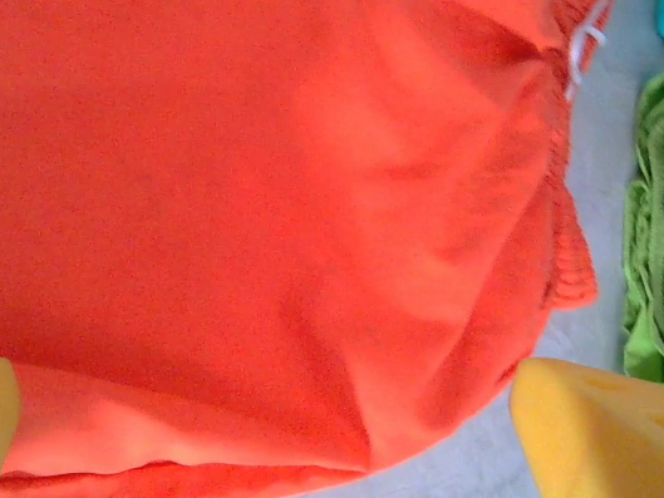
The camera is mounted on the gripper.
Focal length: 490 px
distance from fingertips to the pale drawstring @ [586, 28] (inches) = 15
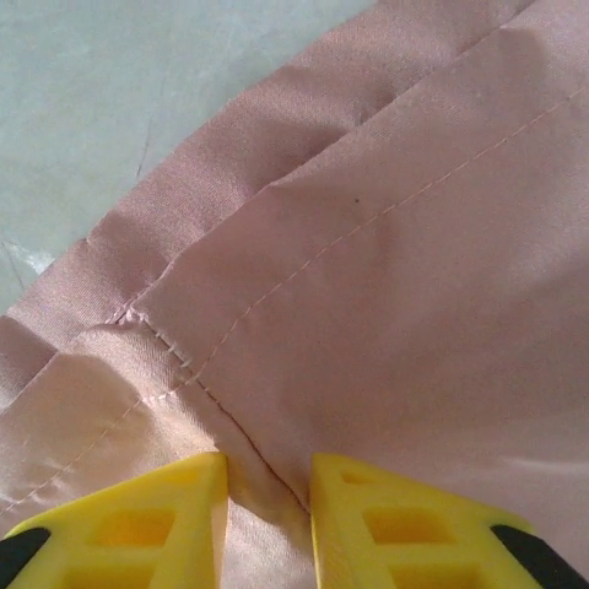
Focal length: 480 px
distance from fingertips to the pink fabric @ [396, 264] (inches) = 2
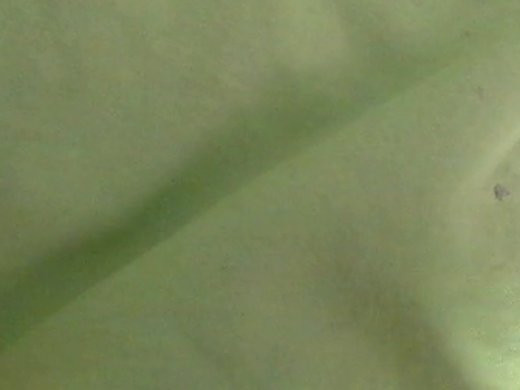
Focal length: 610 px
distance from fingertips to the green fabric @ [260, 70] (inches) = 2
